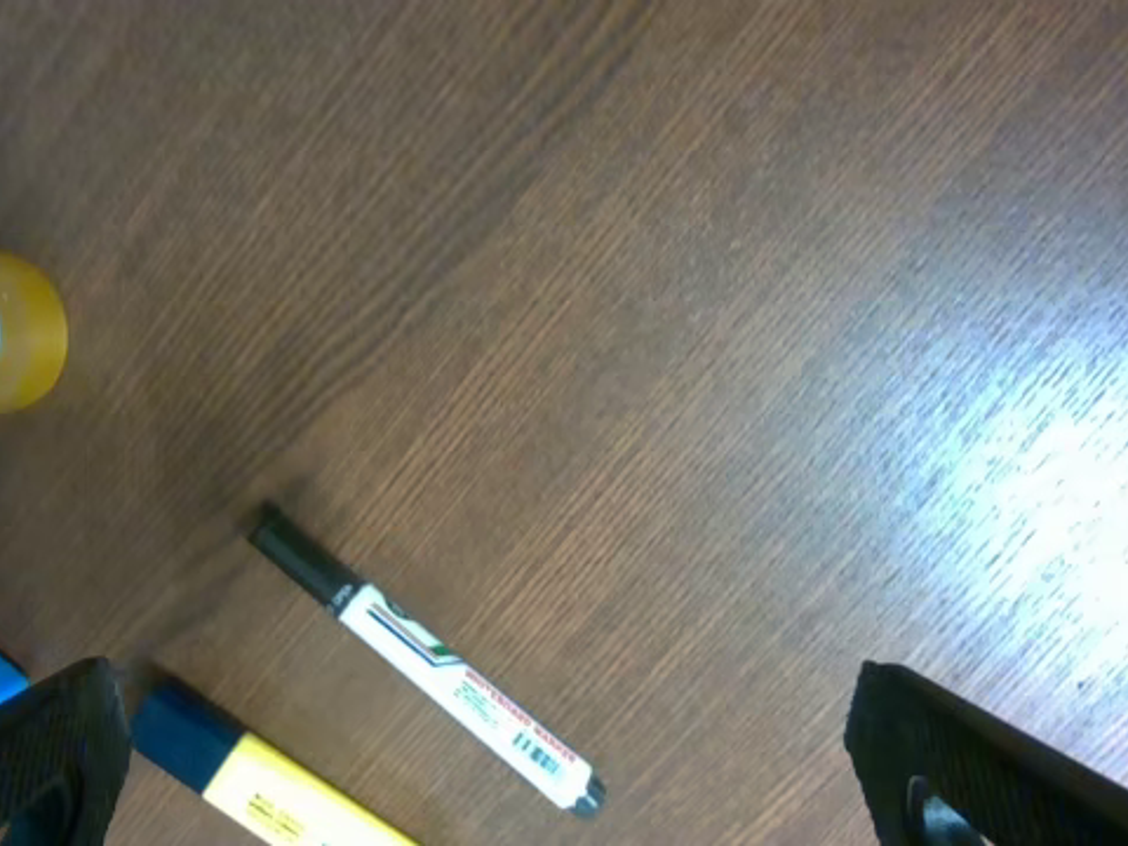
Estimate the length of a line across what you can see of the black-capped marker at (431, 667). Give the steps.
True size ≈ 13.8 cm
Edges: (259, 526), (601, 807)
Apparent size = √((601 - 259)² + (807 - 526)²) = 443 px
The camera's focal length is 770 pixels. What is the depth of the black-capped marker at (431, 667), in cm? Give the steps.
Depth = focal length · true size / apparent size = 770 · 13.8 / 443 = 24.0 cm
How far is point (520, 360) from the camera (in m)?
0.240
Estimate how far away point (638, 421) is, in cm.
23.8
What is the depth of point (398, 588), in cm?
24.9
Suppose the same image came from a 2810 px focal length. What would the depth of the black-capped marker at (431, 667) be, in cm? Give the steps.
Depth = focal length · true size / apparent size = 2810 · 13.8 / 443 = 87.5 cm
